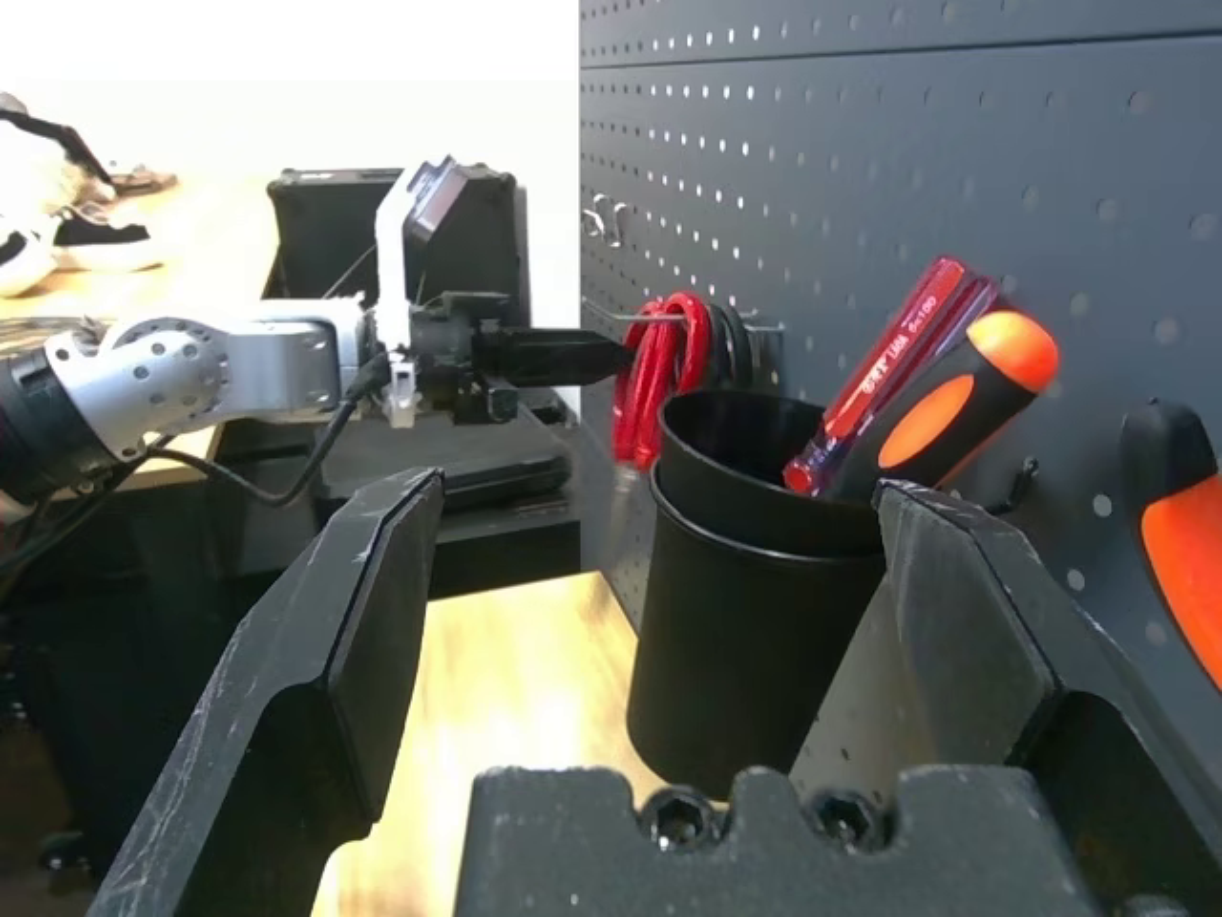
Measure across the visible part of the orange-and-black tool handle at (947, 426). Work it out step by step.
True span ≈ 2.2 cm
Edge pixels: (909, 384), (973, 453)
Span in pixels = √((973 - 909)² + (453 - 384)²) = 94 px
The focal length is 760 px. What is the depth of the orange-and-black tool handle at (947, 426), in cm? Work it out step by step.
Distance = focal length × true span / span in pixels = 760 × 2.2 / 94 = 17.8 cm
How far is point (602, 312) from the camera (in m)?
0.596
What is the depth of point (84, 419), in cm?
32.2
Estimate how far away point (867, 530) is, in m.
0.193
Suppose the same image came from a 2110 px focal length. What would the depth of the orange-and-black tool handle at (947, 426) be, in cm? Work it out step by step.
Distance = focal length × true span / span in pixels = 2110 × 2.2 / 94 = 49.4 cm
